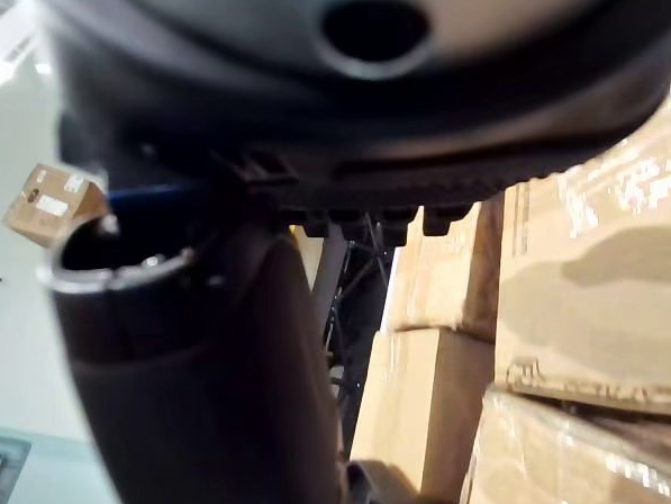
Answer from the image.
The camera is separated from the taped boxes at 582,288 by 160 millimetres.
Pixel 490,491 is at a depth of 178 millimetres.
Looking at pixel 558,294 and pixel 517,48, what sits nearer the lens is pixel 517,48.
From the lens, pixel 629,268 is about 144 millimetres away.
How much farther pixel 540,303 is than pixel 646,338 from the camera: 49 millimetres.
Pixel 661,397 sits 120 millimetres from the camera.
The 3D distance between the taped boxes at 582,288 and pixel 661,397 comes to 54 millimetres.
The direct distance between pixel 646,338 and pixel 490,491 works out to 113 millimetres.
